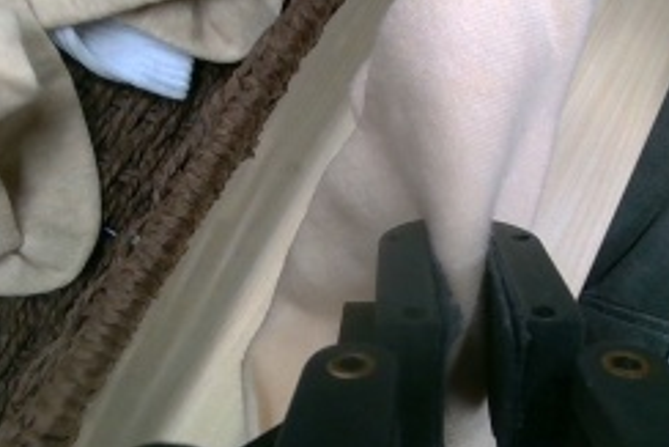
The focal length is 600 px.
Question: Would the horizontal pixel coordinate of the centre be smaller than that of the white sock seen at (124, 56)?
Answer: no

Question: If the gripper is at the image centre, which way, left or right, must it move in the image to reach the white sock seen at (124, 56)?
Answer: left

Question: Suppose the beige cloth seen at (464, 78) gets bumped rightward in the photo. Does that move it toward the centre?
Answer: no

